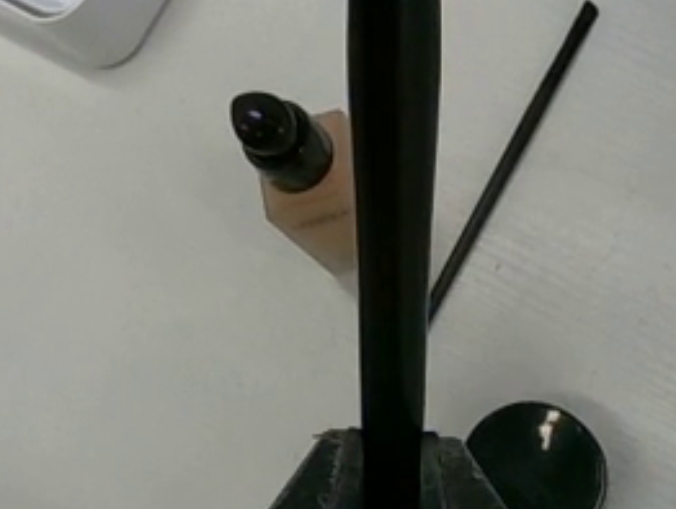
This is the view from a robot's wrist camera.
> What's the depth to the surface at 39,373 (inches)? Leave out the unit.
16.0
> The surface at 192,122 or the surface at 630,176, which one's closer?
surface at 630,176
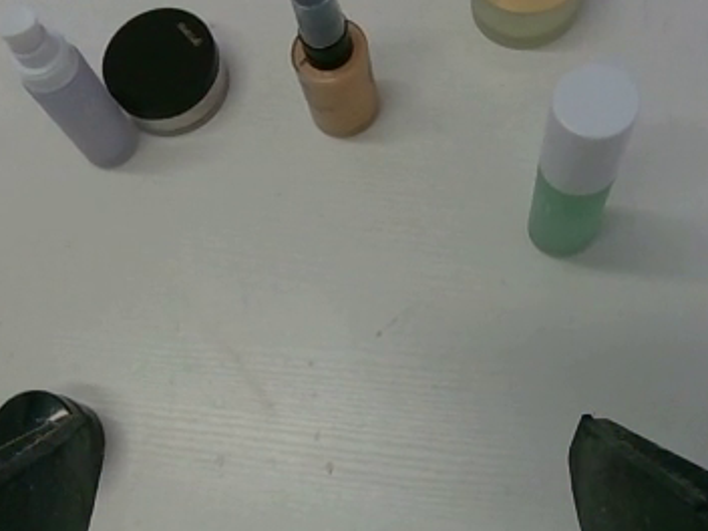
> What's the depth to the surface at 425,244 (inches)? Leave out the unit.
15.4
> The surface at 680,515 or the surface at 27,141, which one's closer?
surface at 680,515
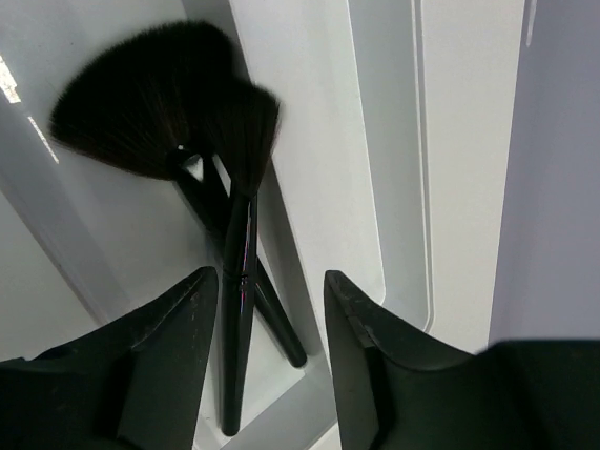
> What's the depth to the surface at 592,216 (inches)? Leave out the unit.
14.7
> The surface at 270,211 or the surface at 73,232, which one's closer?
surface at 73,232
